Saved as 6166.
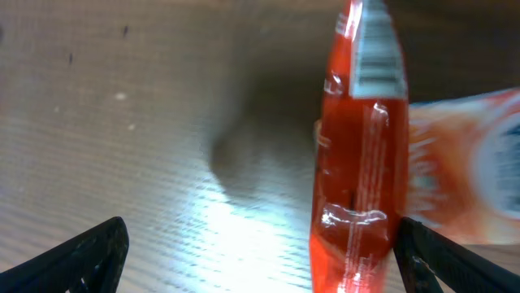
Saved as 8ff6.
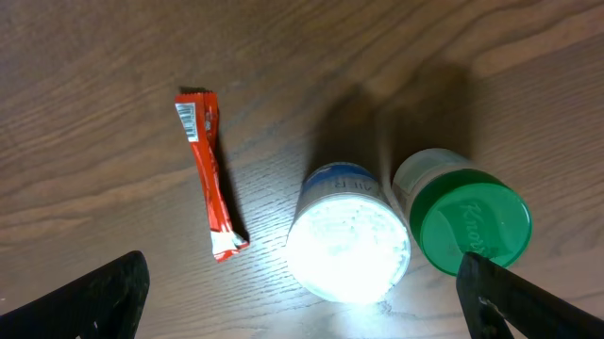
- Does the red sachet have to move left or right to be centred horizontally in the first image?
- Left
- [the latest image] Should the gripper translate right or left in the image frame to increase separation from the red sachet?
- Right
